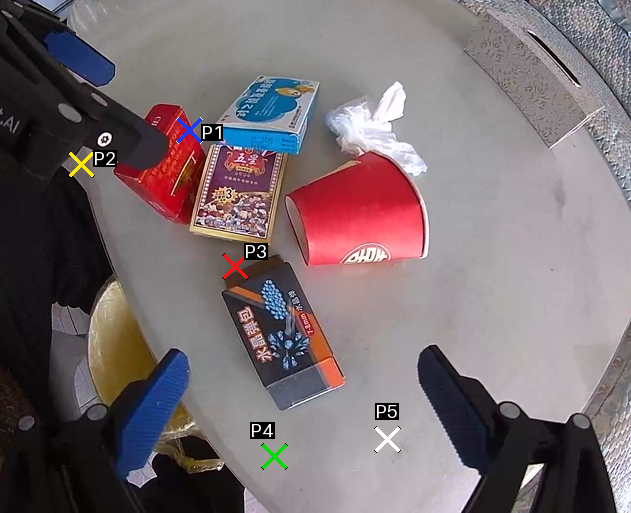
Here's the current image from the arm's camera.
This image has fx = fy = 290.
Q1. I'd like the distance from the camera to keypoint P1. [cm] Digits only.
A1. 17.4

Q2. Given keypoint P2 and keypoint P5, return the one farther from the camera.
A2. keypoint P2

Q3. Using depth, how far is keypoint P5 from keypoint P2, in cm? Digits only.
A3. 40.5

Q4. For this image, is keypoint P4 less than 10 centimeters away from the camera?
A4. Nope

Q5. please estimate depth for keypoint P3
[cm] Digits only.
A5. 22.0

